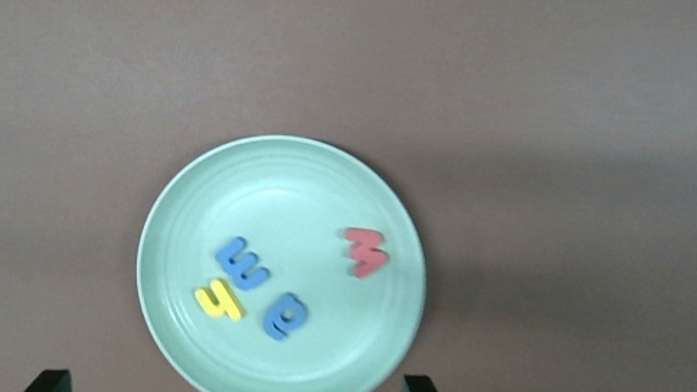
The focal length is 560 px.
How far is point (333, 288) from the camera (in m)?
0.395
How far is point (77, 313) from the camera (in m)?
0.432
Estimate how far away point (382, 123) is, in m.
0.386
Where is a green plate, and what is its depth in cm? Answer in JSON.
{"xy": [288, 195], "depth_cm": 39.2}
